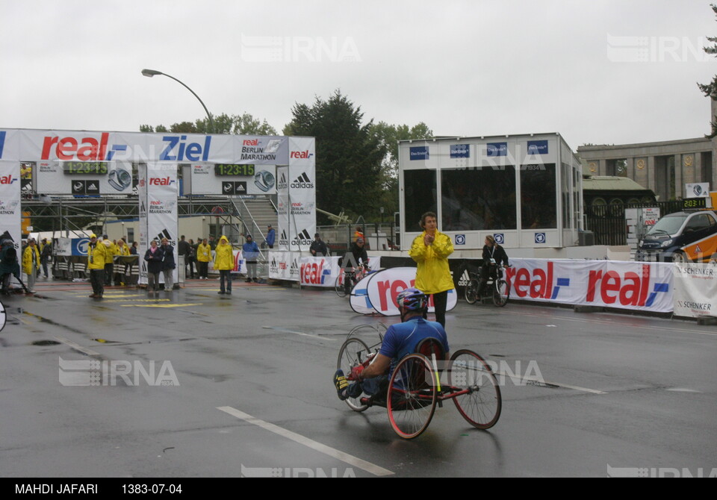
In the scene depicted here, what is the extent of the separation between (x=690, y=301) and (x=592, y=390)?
8908mm

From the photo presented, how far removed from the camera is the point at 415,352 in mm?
7117

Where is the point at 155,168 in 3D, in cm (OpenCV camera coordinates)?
(-715, -288, 2792)

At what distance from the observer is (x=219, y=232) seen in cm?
4969

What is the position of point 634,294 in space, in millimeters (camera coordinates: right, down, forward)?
(6292, 1013, 18062)

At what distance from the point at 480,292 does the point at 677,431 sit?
1360 cm

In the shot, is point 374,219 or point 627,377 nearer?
point 627,377

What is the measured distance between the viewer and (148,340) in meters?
13.3

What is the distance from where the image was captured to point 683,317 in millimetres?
16969

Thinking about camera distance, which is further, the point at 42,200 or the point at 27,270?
the point at 42,200

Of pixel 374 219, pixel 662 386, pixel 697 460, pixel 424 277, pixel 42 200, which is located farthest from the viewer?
pixel 374 219

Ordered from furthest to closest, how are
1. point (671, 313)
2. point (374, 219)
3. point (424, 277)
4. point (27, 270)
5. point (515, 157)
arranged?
point (374, 219), point (27, 270), point (515, 157), point (671, 313), point (424, 277)

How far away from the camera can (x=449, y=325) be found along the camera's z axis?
51.6ft

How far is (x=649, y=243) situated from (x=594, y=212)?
16678 mm

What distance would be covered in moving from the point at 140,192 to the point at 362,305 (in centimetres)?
1326

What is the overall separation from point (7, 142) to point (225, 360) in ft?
61.5

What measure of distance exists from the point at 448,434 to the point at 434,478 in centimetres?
142

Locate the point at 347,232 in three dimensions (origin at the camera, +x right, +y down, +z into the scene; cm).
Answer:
(-59, -96, 4350)

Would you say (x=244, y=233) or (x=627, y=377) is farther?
(x=244, y=233)

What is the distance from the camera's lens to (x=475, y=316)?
17.8 meters

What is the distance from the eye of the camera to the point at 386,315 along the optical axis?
17.8 metres

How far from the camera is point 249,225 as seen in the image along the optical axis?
164 ft

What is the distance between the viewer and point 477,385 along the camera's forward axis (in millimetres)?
7105
